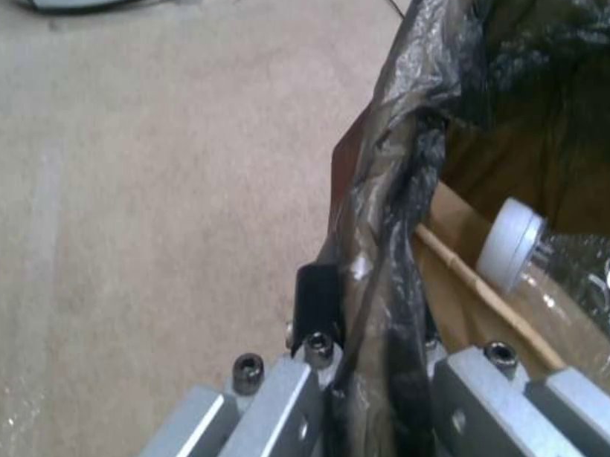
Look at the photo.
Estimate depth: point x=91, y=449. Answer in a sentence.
The distance between the lens and point x=91, y=449 is 44 cm.
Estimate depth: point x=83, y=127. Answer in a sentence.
The distance between the lens and point x=83, y=127 is 77 cm.
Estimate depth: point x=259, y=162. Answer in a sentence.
The distance between the lens and point x=259, y=162 is 73 cm.
